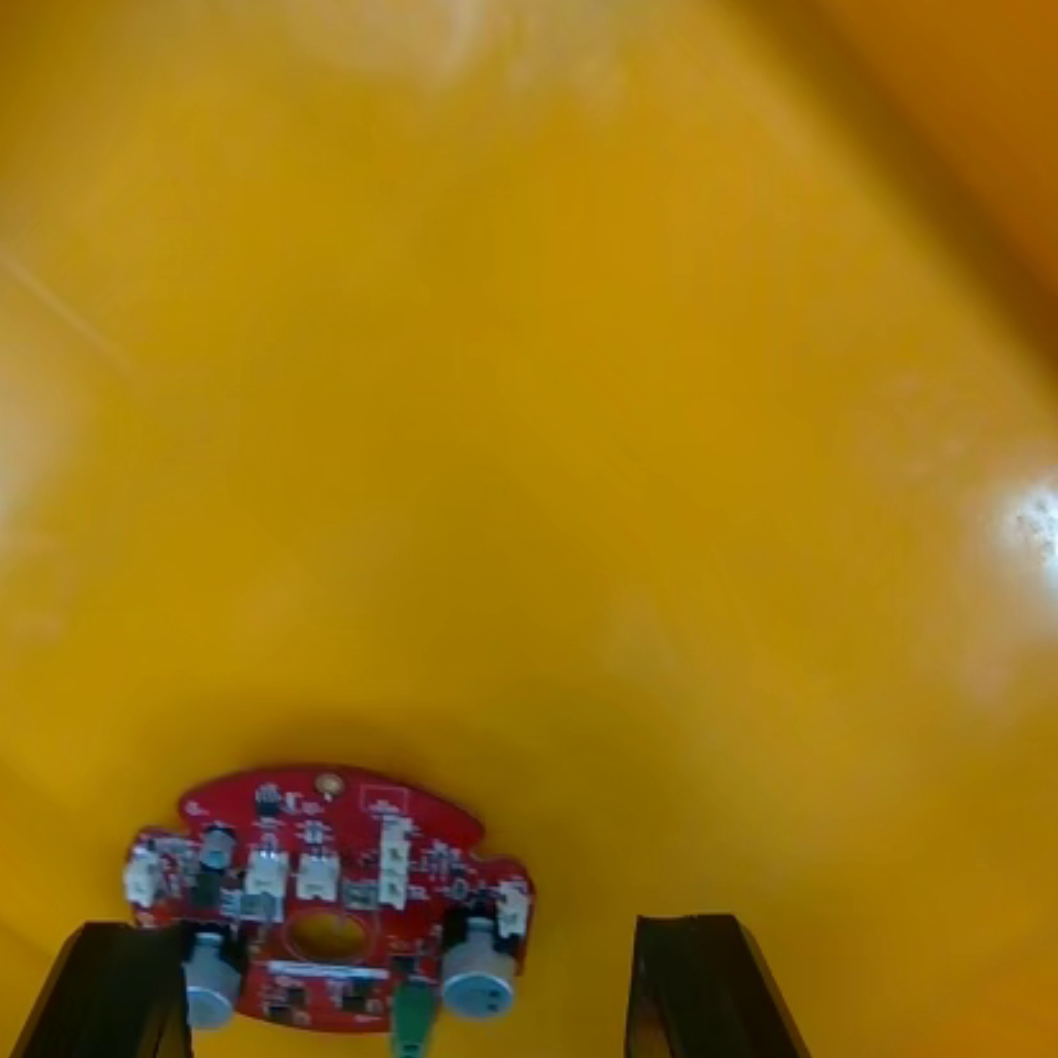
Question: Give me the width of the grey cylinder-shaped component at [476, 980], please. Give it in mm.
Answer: 15 millimeters.

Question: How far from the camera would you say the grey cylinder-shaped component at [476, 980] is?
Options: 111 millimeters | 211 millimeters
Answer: 211 millimeters

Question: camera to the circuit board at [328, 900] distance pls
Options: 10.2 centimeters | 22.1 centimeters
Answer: 22.1 centimeters

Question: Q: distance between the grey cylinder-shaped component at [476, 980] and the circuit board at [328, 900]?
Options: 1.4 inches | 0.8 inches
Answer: 1.4 inches

